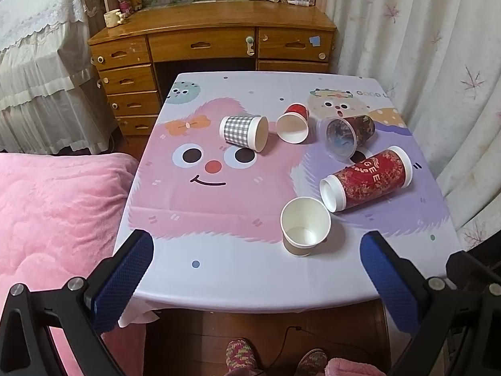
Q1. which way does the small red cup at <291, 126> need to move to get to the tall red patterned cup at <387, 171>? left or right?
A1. right

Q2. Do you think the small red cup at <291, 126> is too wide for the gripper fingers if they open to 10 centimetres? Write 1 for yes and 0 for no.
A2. 0

